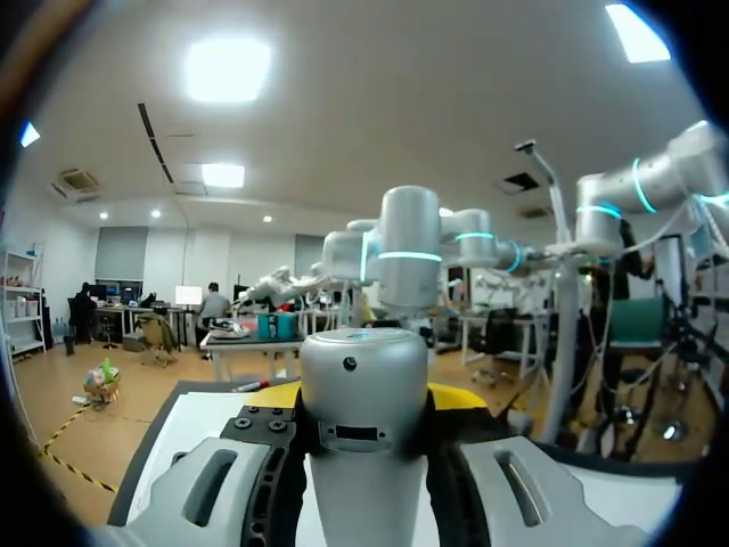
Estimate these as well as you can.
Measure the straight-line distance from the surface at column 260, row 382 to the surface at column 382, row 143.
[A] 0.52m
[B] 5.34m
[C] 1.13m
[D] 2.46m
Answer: [D]
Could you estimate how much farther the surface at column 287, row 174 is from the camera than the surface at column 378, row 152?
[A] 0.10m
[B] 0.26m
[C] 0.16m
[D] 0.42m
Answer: [D]
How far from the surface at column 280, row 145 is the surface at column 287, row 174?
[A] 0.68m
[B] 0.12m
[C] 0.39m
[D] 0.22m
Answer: [A]
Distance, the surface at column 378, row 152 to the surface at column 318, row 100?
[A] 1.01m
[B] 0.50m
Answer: [A]
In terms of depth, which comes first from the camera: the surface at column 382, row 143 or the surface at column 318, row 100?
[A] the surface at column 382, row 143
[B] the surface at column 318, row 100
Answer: [B]
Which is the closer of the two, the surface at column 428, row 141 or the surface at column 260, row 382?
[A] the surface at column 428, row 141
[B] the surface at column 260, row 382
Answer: [B]
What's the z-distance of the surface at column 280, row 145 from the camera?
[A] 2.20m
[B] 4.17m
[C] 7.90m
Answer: [A]
